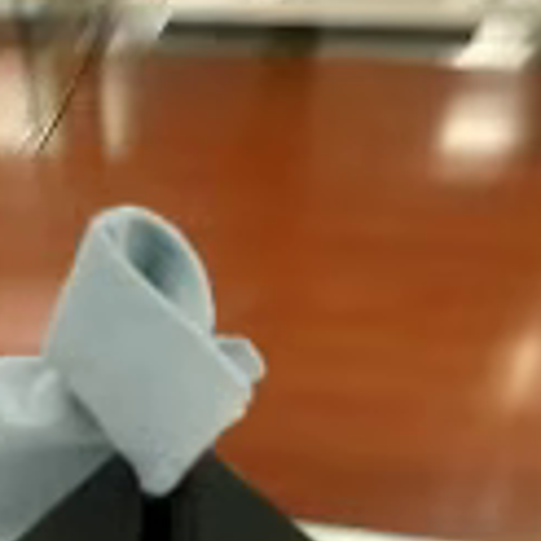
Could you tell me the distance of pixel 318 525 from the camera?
85.5 centimetres

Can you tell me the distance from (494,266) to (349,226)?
0.162 m

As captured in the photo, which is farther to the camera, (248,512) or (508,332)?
(508,332)

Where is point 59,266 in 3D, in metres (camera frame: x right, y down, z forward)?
(-0.235, -0.005, 1.107)

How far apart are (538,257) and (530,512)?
1.101ft

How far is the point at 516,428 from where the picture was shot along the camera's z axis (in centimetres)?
93.5

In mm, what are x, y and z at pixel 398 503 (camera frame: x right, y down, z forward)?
(106, 197, 869)

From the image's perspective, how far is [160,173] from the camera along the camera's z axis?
1.237 metres

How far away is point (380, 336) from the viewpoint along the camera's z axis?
3.353ft

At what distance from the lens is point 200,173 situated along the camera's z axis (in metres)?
1.235

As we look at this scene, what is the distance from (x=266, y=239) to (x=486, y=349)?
0.272m

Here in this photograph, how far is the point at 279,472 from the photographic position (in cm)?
89.1

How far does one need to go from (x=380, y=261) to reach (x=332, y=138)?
24.3cm

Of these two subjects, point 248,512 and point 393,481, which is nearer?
point 248,512

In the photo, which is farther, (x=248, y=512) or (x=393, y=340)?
(x=393, y=340)

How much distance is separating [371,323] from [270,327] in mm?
102

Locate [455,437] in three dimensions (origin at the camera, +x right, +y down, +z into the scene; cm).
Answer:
(16.3, 14.9, 92.6)

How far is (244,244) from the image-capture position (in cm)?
113.2

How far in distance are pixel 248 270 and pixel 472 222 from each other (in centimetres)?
26.2

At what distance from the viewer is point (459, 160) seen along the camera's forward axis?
4.108ft

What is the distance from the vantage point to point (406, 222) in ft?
3.812
